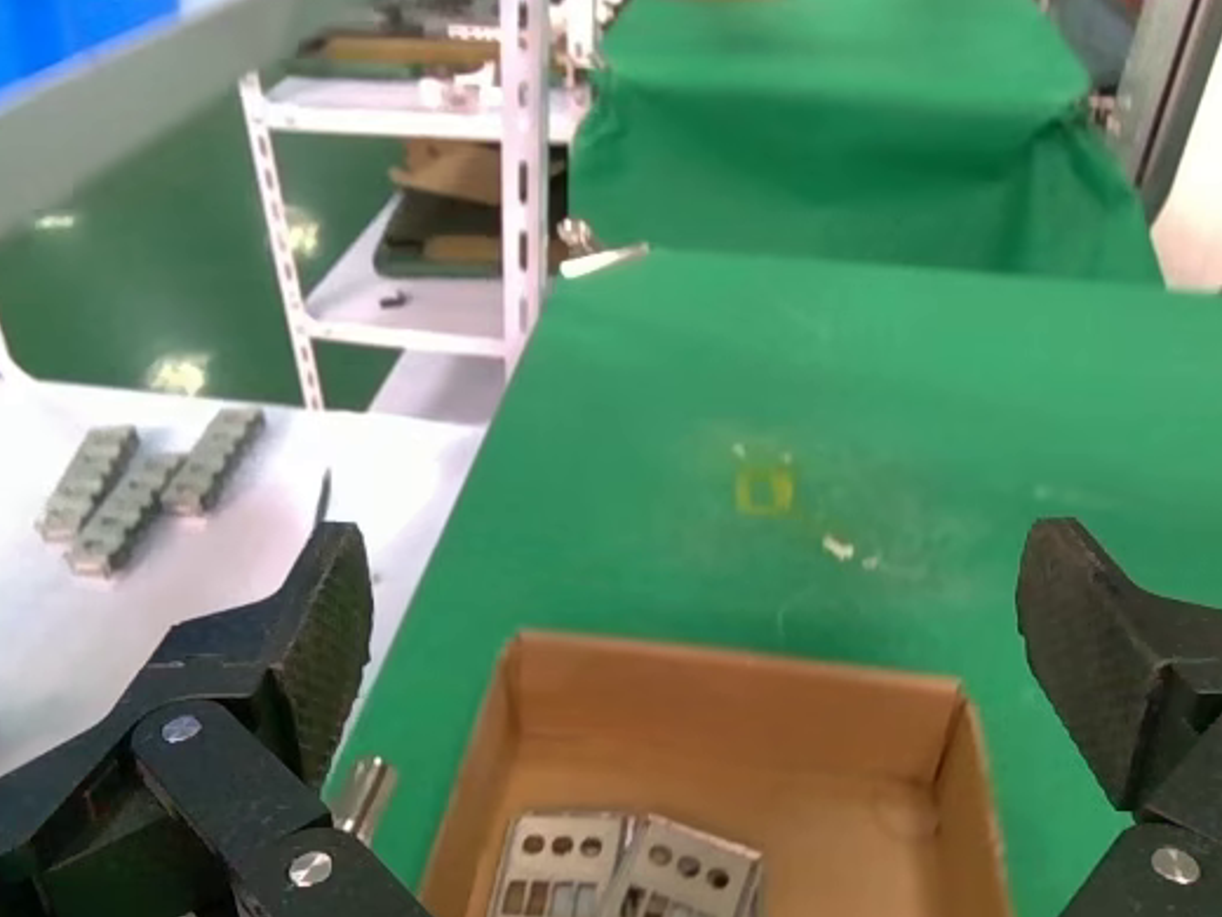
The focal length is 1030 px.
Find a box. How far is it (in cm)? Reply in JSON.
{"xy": [807, 755], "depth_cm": 40.9}
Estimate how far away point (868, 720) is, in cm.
39.5
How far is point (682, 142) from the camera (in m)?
1.239
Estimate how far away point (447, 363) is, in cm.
203.6
